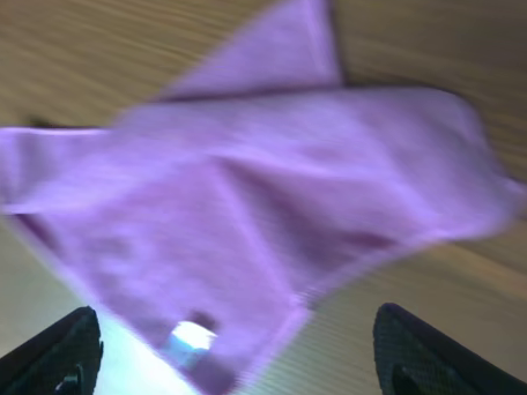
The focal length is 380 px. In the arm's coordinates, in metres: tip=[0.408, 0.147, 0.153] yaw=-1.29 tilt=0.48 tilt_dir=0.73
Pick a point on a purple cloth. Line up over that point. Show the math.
Purple cloth: at (275, 178)
Where the gripper would land: (285, 251)
Gap right in the picture ~ -0.006 m
Gap up in the picture ~ 0.049 m
Picture right, in the arm's axes = (cos(yaw), sin(yaw)) = (cos(-1.29), sin(-1.29)) = (0.277, -0.961)
Picture up, in the arm's axes = (-sin(yaw), cos(yaw)) = (0.961, 0.277)
Move = gap right * picture right + gap up * picture up = -0.006 * (0.277, -0.961) + 0.049 * (0.961, 0.277) = (0.045, 0.019) m
New position = tip + move = (0.408, 0.147) + (0.045, 0.019) = (0.453, 0.166) m
Length of the move = sqrt(0.045**2 + 0.019**2) = 0.049 m
Lined up before moving (within 0.02 m)? 0.049 >= 0.02, so no
